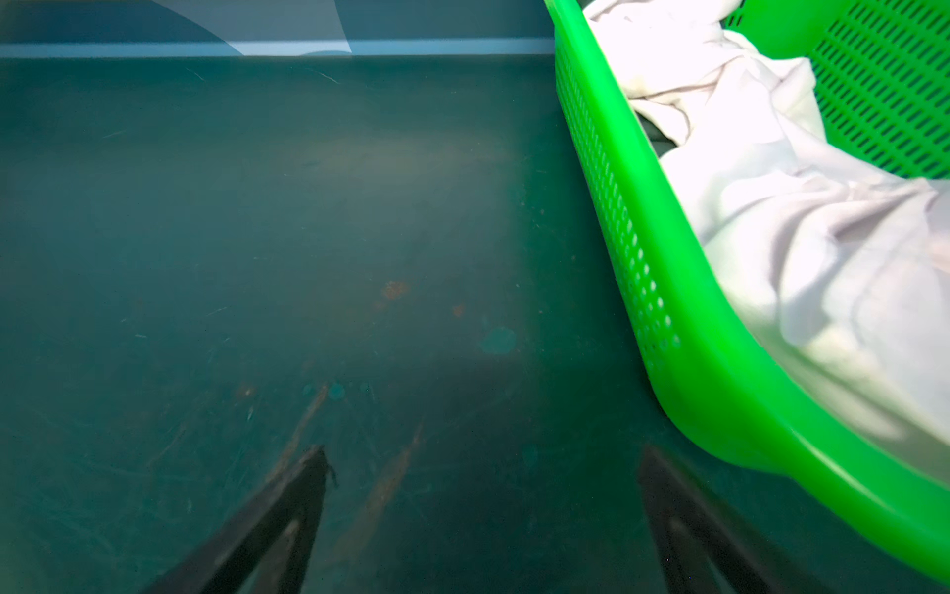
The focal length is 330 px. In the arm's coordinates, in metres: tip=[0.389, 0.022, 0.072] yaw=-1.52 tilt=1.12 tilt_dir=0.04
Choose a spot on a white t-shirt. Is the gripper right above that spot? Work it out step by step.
White t-shirt: at (797, 231)
Spot straight below the gripper: (468, 500)
Gap right in the picture ≈ 0.134 m
Gap up in the picture ≈ 0.079 m
Picture right, in the arm's axes = (cos(yaw), sin(yaw)) = (cos(-1.52), sin(-1.52)) = (0.051, -0.999)
Picture up, in the arm's axes = (-sin(yaw), cos(yaw)) = (0.999, 0.051)
Move = gap right · picture right + gap up · picture up = 0.134 · (0.051, -0.999) + 0.079 · (0.999, 0.051) = (0.086, -0.130) m
New position = tip + move = (0.389, 0.022) + (0.086, -0.130) = (0.475, -0.108) m
Distance to move = √(0.086² + (-0.130)²) = 0.156 m
Lined up (within 0.02 m)? 0.156 ≥ 0.02, so no
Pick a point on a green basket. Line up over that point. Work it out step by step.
Green basket: at (683, 318)
Spot straight below the gripper: (468, 500)
Gap right in the picture ≈ 0.054 m
Gap up in the picture ≈ 0.027 m
Picture right, in the arm's axes = (cos(yaw), sin(yaw)) = (cos(-1.52), sin(-1.52)) = (0.051, -0.999)
Picture up, in the arm's axes = (-sin(yaw), cos(yaw)) = (0.999, 0.051)
Move = gap right · picture right + gap up · picture up = 0.054 · (0.051, -0.999) + 0.027 · (0.999, 0.051) = (0.030, -0.053) m
New position = tip + move = (0.389, 0.022) + (0.030, -0.053) = (0.419, -0.031) m
Distance to move = √(0.030² + (-0.053)²) = 0.061 m
Already lined up (within 0.02 m)? 0.061 ≥ 0.02, so no
